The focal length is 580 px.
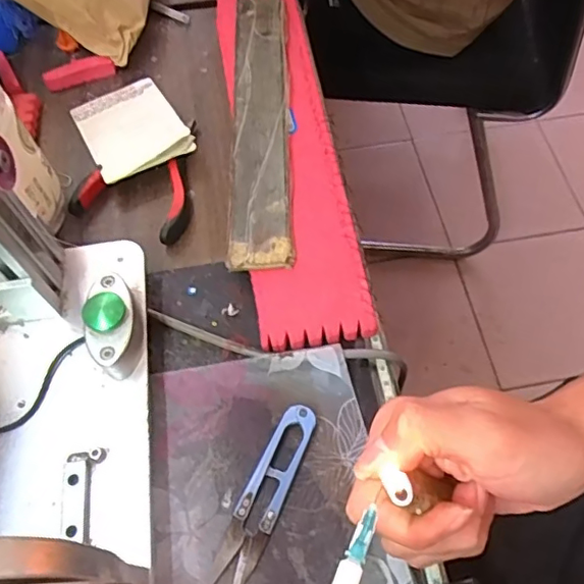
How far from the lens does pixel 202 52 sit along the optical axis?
0.49 meters

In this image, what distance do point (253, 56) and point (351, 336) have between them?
251 millimetres

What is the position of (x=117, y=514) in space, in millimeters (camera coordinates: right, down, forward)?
(-91, 116, 306)

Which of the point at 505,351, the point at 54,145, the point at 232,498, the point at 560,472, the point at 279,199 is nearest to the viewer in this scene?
the point at 560,472

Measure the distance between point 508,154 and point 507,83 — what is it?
43.8 centimetres

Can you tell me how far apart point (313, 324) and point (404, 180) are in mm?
995

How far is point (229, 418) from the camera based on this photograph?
0.35 meters

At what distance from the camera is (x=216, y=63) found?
478mm

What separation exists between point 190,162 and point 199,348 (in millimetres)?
152

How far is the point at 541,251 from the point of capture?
3.804 feet

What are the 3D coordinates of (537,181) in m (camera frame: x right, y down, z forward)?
(0.515, -0.231, 1.192)

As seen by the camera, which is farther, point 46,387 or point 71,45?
point 71,45

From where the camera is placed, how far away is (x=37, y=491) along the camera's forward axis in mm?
313

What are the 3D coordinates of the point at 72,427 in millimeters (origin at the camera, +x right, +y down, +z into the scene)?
(-123, 76, 328)

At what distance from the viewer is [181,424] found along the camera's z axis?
34.6 cm

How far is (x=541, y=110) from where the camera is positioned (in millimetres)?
808

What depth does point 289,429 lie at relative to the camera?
1.117ft

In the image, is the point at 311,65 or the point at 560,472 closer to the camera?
the point at 560,472

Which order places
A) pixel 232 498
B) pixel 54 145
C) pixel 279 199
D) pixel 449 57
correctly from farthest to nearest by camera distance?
1. pixel 449 57
2. pixel 54 145
3. pixel 279 199
4. pixel 232 498

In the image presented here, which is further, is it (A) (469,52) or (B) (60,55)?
(A) (469,52)

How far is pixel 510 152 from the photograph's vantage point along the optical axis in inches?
46.99

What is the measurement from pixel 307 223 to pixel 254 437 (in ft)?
0.48

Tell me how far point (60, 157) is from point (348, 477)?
31.7cm
